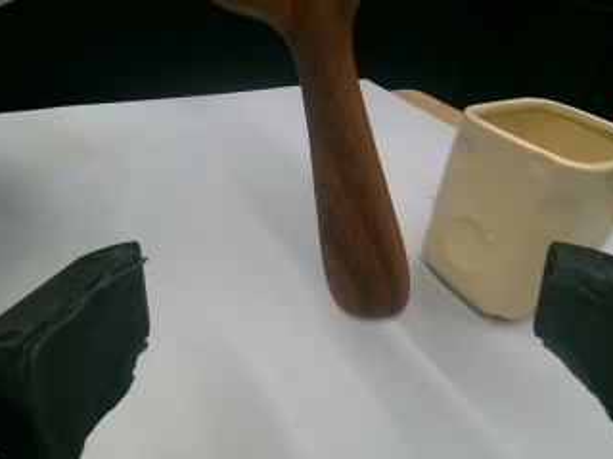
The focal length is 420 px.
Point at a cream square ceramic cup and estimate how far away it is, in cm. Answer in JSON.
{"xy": [550, 167], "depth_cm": 19.2}
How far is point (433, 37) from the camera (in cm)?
127.7
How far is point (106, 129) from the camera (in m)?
0.422
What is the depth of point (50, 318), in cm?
6.1
